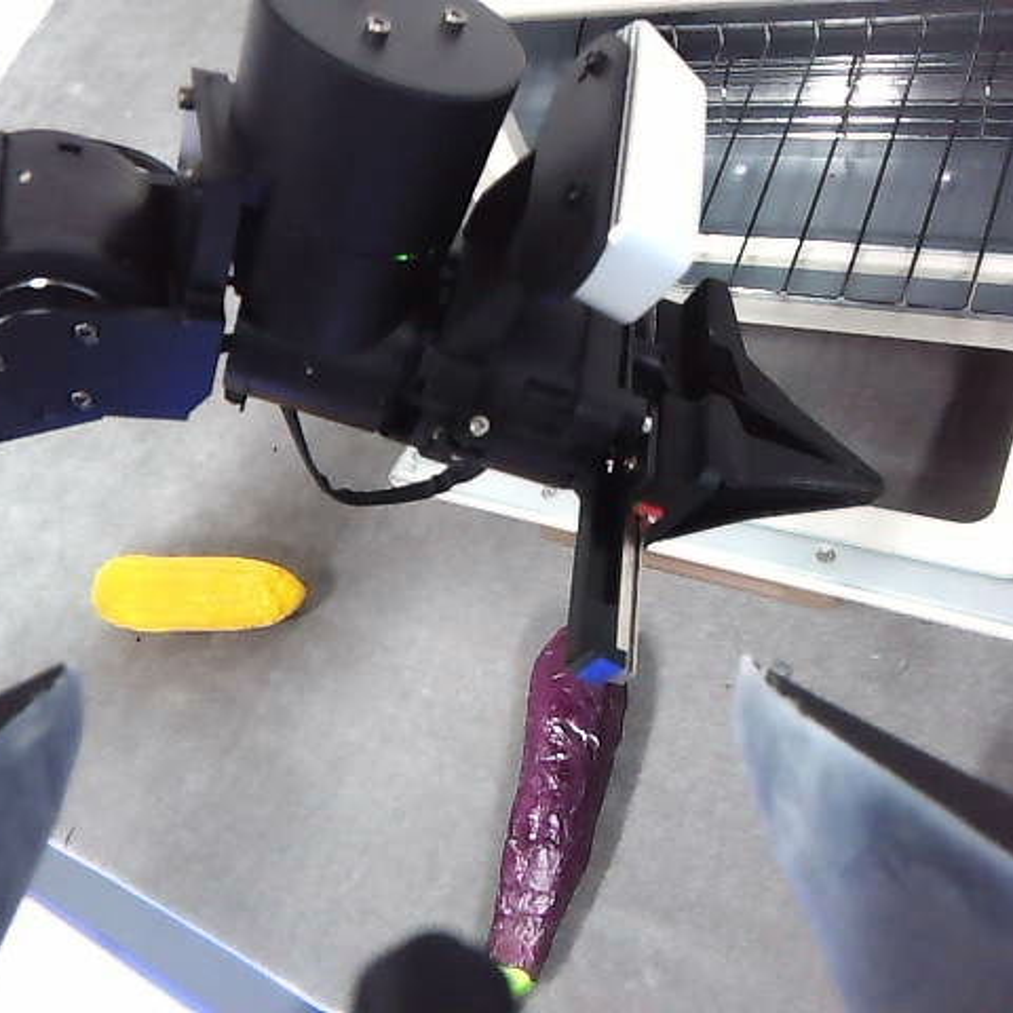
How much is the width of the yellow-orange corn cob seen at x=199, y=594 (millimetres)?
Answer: Looks like 40 millimetres.
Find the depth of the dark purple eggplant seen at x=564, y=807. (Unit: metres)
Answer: Estimated at 0.388 metres.
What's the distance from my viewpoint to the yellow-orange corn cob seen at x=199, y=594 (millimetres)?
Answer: 510 millimetres or so.
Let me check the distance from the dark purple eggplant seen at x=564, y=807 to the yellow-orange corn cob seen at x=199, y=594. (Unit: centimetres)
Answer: Around 22.8 centimetres, point to point.
